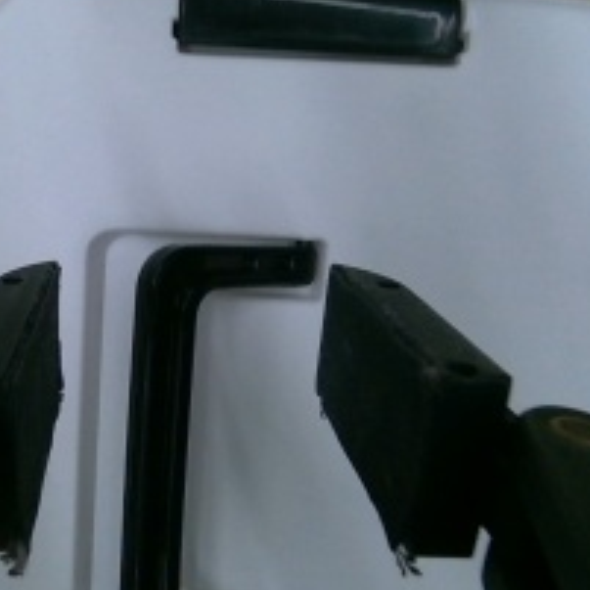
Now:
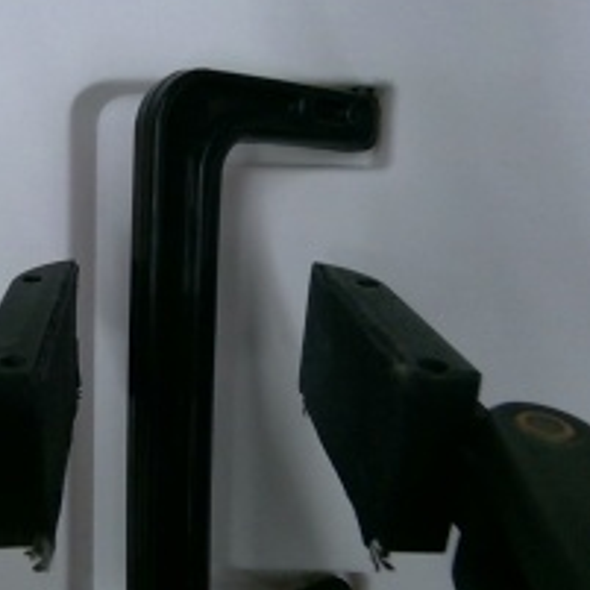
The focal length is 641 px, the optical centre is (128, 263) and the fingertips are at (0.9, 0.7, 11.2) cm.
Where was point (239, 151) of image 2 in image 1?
[211, 296]
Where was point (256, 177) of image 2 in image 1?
[224, 312]
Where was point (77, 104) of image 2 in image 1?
[92, 244]
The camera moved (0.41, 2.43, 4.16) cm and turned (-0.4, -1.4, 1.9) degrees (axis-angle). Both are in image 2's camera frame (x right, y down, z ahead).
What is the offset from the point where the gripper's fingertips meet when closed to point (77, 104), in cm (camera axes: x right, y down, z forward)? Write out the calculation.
In image 1: (92, 244)
Lens distortion: small
Without the rotation = (92, 244) rotated by (0.4, 1.4, -1.9) degrees = (107, 240)
Parallax in y = 240 - 104 = 136 px
Pixels from centre = 240 - 263 = -23 px
Depth = (focal length × move down - pixels from centre × move ahead) / parallax = (641 × 2.43 - (-23) × 4.16) / 136 = (1557.63 - (-95.68)) / 136 = 1653.31 / 136 = 12.2 cm
Right of the camera = (x - centre x) × depth / focal length = (77 - 128) × 12.2 / 641 = -1.0 cm
Down from the camera = (y - centre y) × depth / focal length = (104 - 263) × 12.2 / 641 = -3.0 cm
Offset = (right, down, depth) - fingertips = (-1.0, -3.0, 12.2) - (0.9, 0.7, 11.2) = (-1.9, -3.7, 1.0) cm
Between the fingers? no
